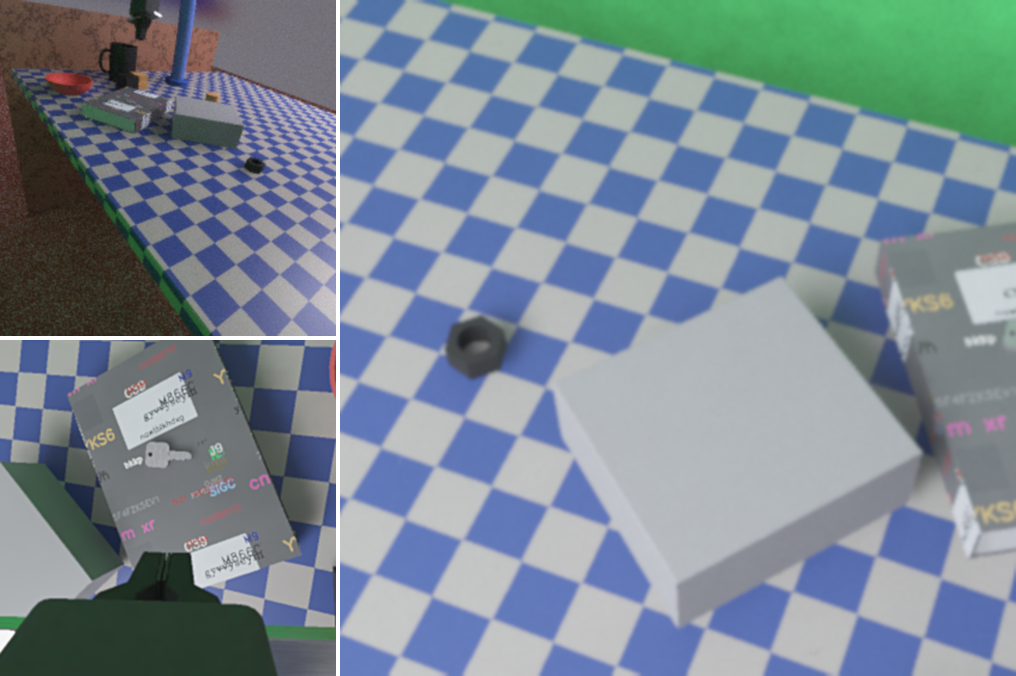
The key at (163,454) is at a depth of 27.4 centimetres.
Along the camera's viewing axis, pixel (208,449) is 26.4 centimetres out.
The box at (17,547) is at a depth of 30.6 centimetres.
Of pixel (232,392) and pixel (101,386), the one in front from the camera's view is pixel (232,392).
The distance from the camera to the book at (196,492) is 27.1 centimetres.
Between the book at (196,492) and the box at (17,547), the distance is 16.5 centimetres.
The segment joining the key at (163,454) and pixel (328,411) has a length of 13.6 centimetres.
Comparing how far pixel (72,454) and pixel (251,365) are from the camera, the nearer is pixel (251,365).
